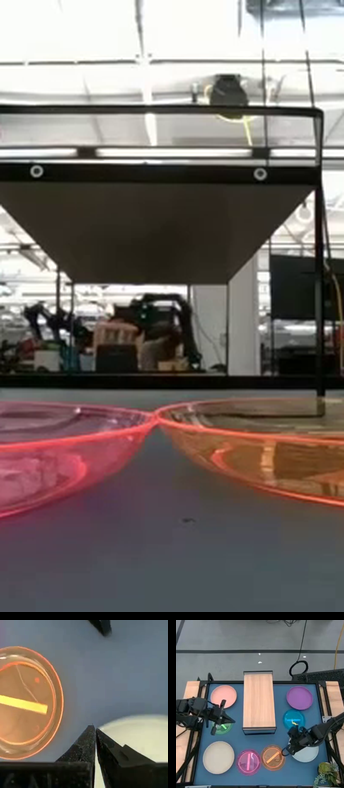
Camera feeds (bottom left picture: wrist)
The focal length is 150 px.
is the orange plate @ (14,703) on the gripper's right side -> No.
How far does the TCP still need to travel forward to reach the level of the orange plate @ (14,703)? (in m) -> About 0.112 metres.
